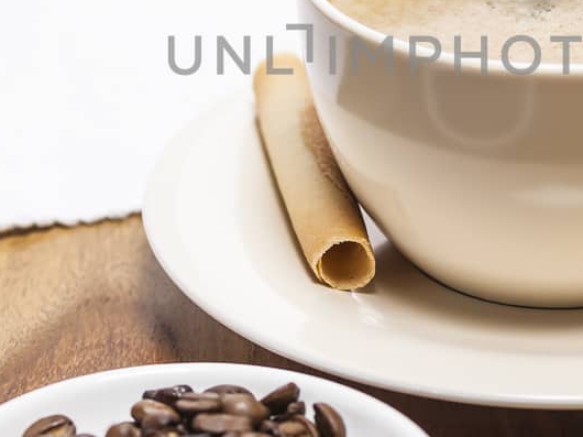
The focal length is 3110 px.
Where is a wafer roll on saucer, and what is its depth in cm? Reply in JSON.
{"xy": [310, 178], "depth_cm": 62.8}
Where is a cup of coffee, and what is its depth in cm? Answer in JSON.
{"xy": [574, 72], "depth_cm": 56.8}
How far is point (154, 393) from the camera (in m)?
0.56
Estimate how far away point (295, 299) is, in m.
0.60
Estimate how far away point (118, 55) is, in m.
0.74
